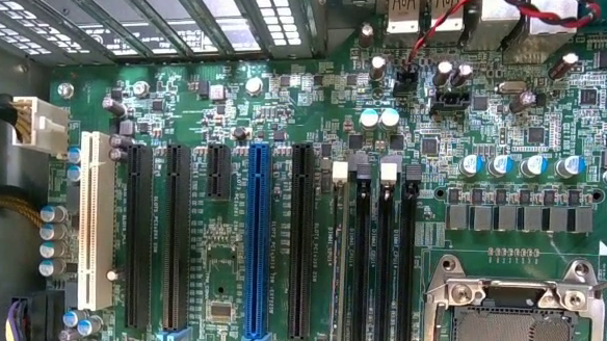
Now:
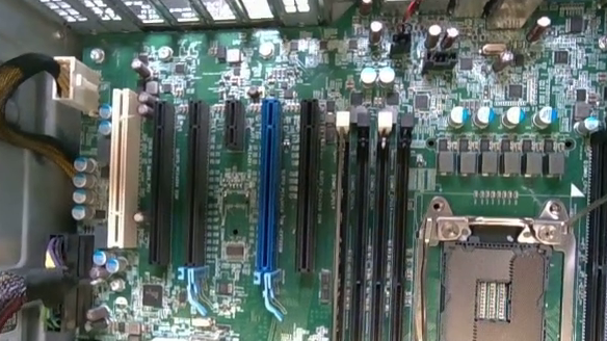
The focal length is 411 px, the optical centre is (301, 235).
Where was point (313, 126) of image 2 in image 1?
[307, 175]
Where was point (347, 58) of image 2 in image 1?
[345, 96]
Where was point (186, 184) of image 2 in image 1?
[165, 238]
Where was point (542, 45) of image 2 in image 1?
[566, 82]
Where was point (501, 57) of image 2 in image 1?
[521, 98]
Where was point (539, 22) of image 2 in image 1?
[565, 59]
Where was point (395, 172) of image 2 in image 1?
[399, 226]
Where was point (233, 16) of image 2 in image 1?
[215, 47]
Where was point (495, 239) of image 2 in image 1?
[513, 303]
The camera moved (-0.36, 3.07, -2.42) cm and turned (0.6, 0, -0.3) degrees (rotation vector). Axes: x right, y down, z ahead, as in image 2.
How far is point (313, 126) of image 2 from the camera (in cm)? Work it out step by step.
Same point in image 1: (307, 175)
Lens distortion: small
Without the rotation = (307, 175) rotated by (-0.6, 0, 0.3) degrees = (307, 179)
Disparity in y = 179 − 126 = 53 px
Pixels from centre = 179 − 235 = -56 px
Depth = (focal length × move down − pixels from centre × move ahead) / disparity = (411 × 3.07 − (-56) × (-2.42)) / 53 = (1261.77 − 135.52) / 53 = 1126.25 / 53 = 21.2 cm
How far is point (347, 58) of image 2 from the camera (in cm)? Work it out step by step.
Same point in image 1: (345, 96)
Lens distortion: small
Without the rotation = (345, 96) rotated by (-0.6, 0, 0.3) degrees = (346, 101)
Disparity in y = 101 − 58 = 43 px
Pixels from centre = 101 − 235 = -134 px
Depth = (focal length × move down − pixels from centre × move ahead) / disparity = (411 × 3.07 − (-134) × (-2.42)) / 43 = (1261.77 − 324.28) / 43 = 937.49 / 43 = 21.8 cm
